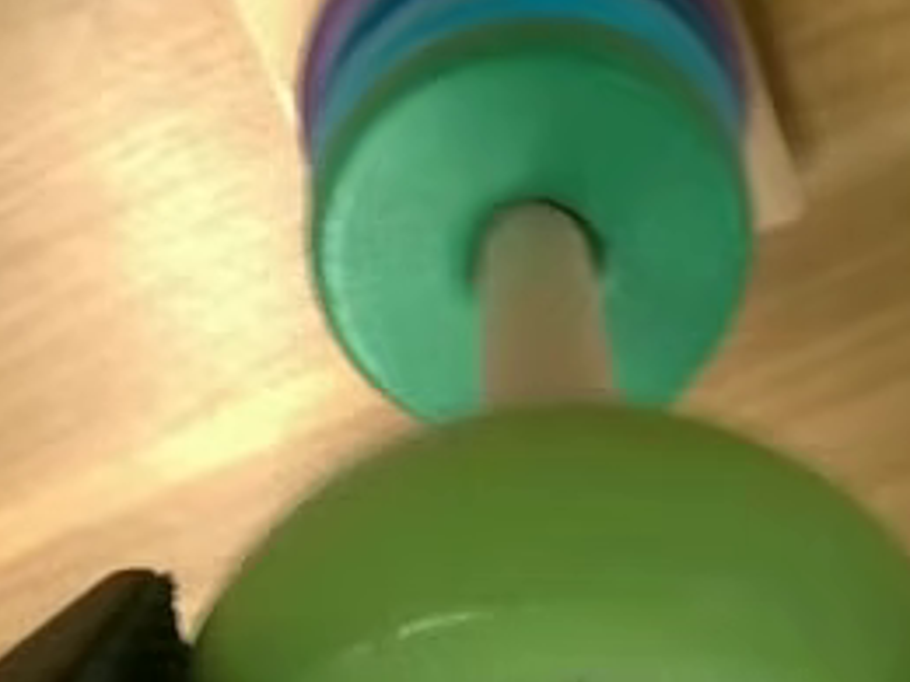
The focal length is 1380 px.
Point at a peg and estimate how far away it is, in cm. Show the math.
Position in the image: (544, 309)
Endpoints: (480, 310), (598, 299)
Apparent size = √((598 − 480)² + (310 − 299)²) = 119 px
Real size ≈ 1.3 cm
Depth = focal length × real size ÷ apparent size = 1380 × 1.3 ÷ 119 = 15.1 cm
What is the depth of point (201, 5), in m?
0.26
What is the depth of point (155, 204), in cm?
27.5
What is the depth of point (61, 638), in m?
0.07
